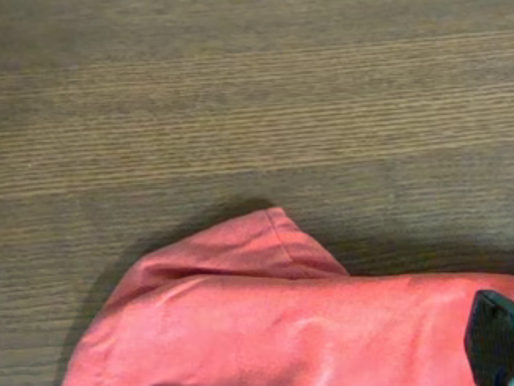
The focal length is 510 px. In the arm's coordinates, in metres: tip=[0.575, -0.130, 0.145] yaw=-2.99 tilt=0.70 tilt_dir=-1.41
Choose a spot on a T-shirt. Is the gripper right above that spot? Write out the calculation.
T-shirt: at (240, 334)
Going straight down, the gripper lands at: (233, 291)
Gap right in the image ≈ 0.003 m
Gap up in the image ≈ -0.018 m
Image right, in the arm's axes = (cos(yaw), sin(yaw)) = (cos(-2.99), sin(-2.99)) = (-0.989, -0.151)
Image up, in the arm's axes = (-sin(yaw), cos(yaw)) = (0.151, -0.989)
Move = gap right * image right + gap up * image up = 0.003 * (-0.989, -0.151) + (-0.018) * (0.151, -0.989) = (-0.006, 0.017) m
New position = tip + move = (0.575, -0.130) + (-0.006, 0.017) = (0.569, -0.113) m
Distance to move = sqrt((-0.006)^2 + 0.017^2) = 0.018 m
Lined up (within 0.02 m)? 0.018 < 0.02, so yes
